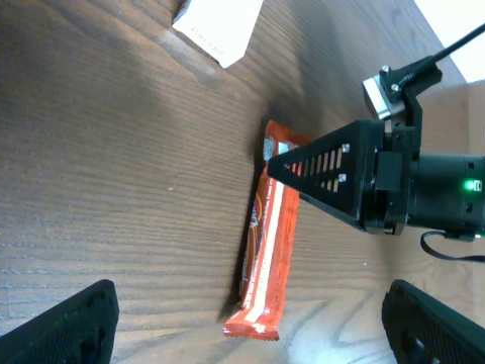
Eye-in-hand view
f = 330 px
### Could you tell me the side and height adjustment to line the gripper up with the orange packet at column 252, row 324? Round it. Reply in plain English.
I'd say 0 cm right and 14 cm down.

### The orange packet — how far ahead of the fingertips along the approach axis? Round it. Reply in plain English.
Approx. 11 cm.

